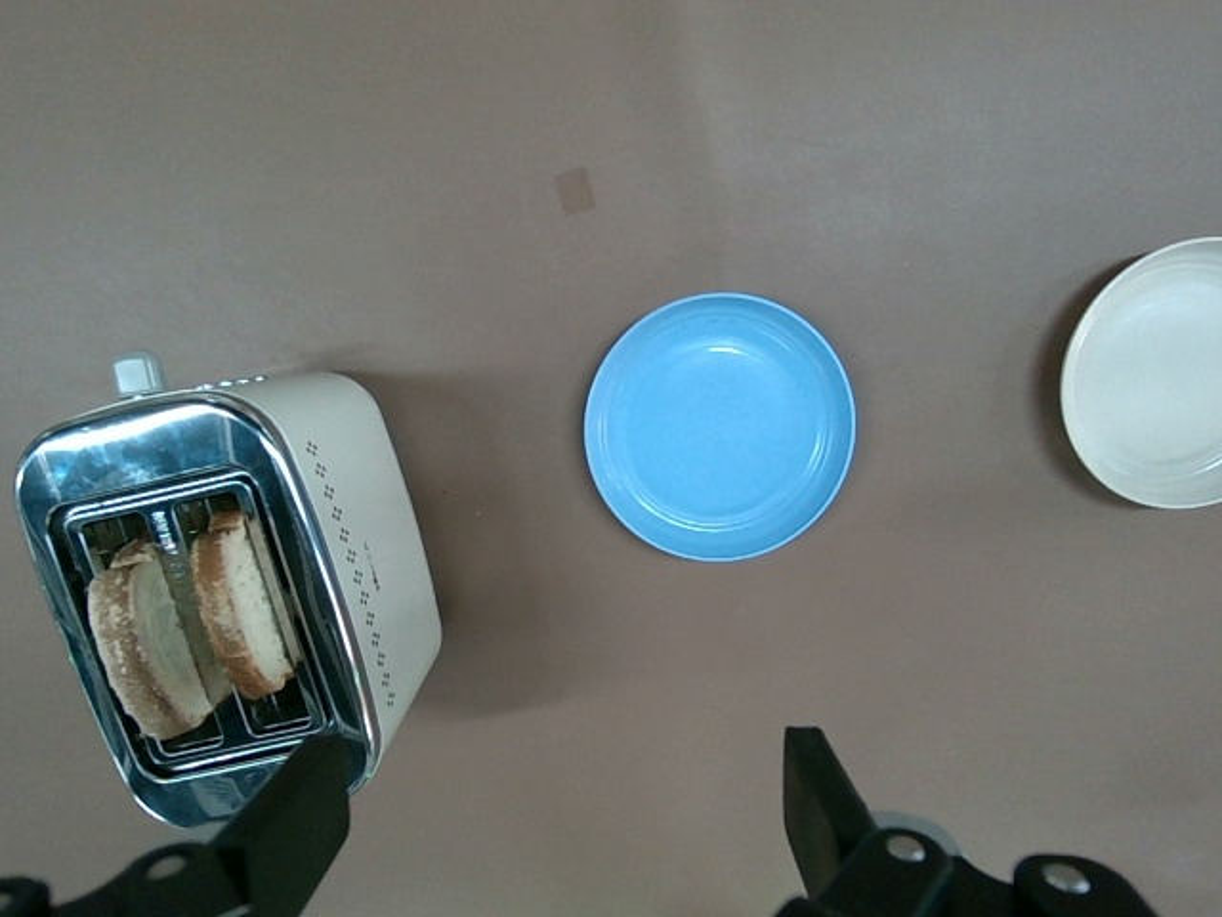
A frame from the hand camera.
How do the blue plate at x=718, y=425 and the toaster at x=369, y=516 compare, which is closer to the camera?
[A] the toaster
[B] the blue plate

[A]

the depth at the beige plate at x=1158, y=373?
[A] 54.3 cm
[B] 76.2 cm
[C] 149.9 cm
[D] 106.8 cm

[A]

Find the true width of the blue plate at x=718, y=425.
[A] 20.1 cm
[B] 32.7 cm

[A]

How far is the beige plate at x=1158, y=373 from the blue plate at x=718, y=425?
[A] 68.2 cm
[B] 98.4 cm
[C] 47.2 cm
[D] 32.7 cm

[D]

